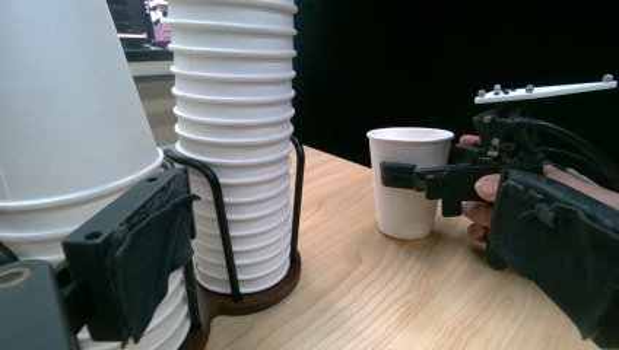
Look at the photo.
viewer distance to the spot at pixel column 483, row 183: 255 mm.
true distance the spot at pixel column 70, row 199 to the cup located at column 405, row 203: 275 mm.
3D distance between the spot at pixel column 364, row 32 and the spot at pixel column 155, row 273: 1289 mm.
